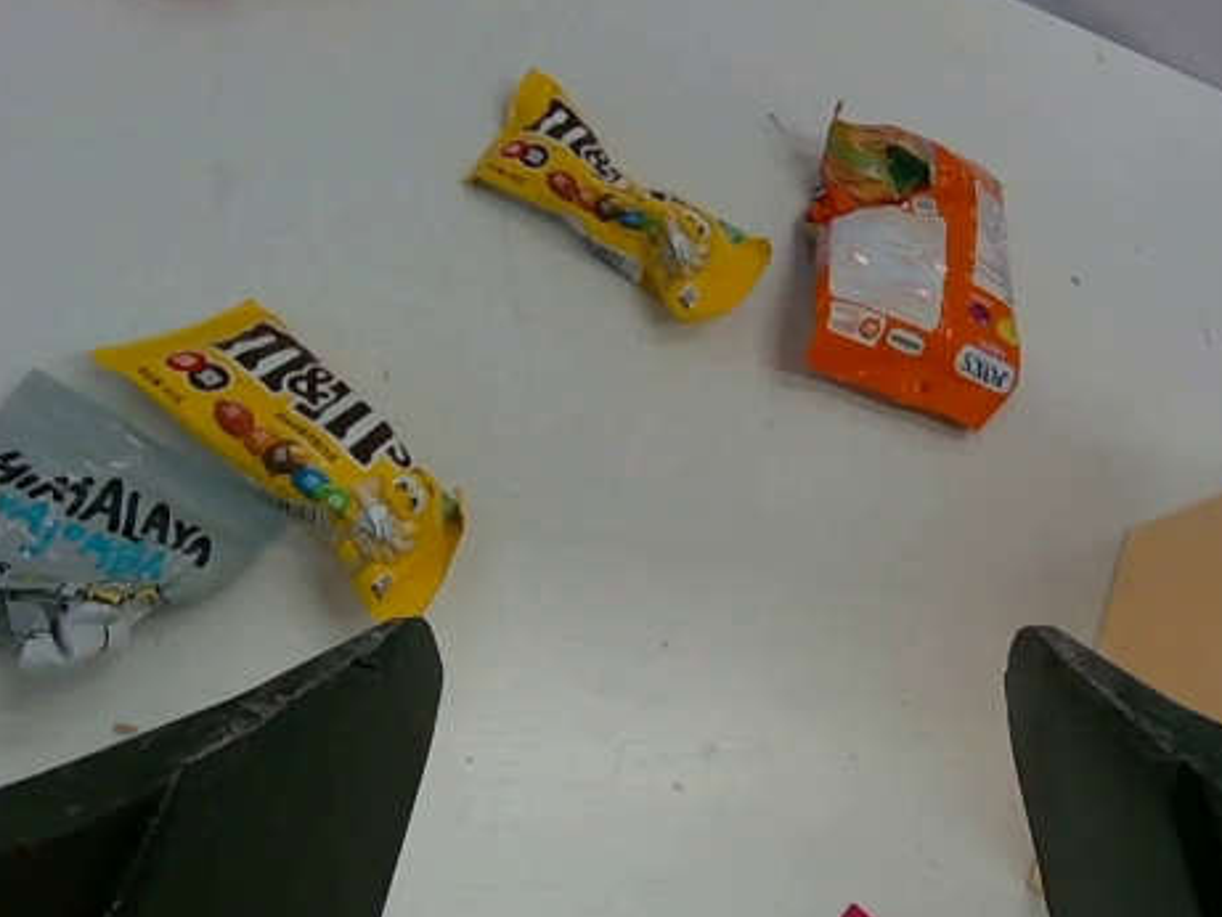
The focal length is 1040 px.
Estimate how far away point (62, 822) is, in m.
0.077
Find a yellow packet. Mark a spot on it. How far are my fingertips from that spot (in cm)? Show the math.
Where the fingertips would meet: pixel (716, 646), depth ≈ 14.9 cm
Yellow packet: pixel (695, 261), depth ≈ 44.8 cm
Forward = object depth − fingertip depth = 44.8 − 14.9 = 29.9 cm
Right of the fingertips ≈ -2.0 cm
Down from the fingertips ≈ -13.2 cm
Total distance = √(forward² + right² + down²) = √(29.9² + (-2.0)² + (-13.2)²) = 32.7 cm
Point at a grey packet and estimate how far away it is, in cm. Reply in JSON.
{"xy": [75, 526], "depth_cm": 32.4}
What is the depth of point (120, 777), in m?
0.088
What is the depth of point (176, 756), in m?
0.093
